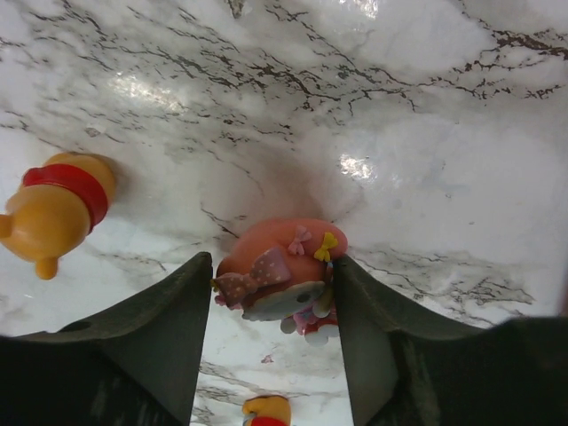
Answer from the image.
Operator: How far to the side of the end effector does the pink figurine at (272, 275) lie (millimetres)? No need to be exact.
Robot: Right by 1 mm.
